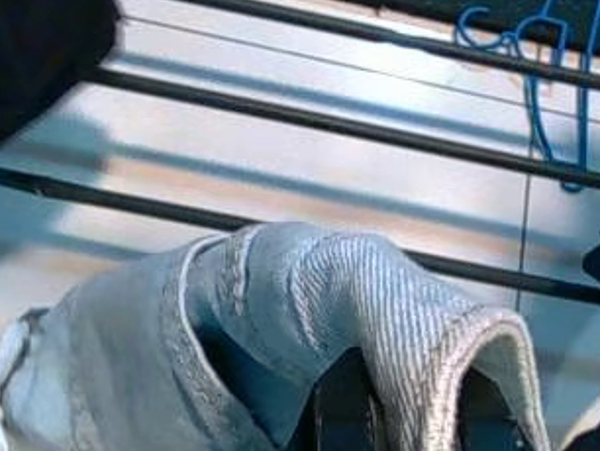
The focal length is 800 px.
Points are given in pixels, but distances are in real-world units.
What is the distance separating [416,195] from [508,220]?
9.7cm

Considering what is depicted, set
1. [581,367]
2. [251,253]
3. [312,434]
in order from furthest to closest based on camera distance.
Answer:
[581,367] → [251,253] → [312,434]

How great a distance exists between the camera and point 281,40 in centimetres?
85.7

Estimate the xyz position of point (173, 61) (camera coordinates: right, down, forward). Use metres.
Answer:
(-0.131, -0.169, 0.838)

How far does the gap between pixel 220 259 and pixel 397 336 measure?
5.0 cm

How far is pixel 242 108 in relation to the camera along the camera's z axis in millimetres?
692

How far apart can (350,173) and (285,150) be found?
70mm

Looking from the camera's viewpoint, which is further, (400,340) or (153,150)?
(153,150)

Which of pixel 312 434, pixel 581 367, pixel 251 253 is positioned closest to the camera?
pixel 312 434

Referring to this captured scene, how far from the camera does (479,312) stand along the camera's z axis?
0.282 feet

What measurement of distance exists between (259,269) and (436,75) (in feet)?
2.521

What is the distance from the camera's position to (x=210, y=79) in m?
0.835

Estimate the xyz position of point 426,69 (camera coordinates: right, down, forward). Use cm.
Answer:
(13.5, -16.6, 85.6)

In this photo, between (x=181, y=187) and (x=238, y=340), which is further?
(x=181, y=187)

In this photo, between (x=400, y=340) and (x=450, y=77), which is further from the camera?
(x=450, y=77)

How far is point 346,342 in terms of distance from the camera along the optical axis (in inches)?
3.87

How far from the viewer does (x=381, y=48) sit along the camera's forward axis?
2.831ft

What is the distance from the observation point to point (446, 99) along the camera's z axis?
0.845 meters

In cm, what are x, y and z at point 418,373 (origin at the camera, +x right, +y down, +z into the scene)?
(1.2, 1.5, 8.1)

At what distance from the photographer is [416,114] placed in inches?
32.87

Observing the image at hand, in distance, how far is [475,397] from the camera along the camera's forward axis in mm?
86

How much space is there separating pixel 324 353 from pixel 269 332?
1.3 centimetres

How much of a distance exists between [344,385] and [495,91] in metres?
0.809
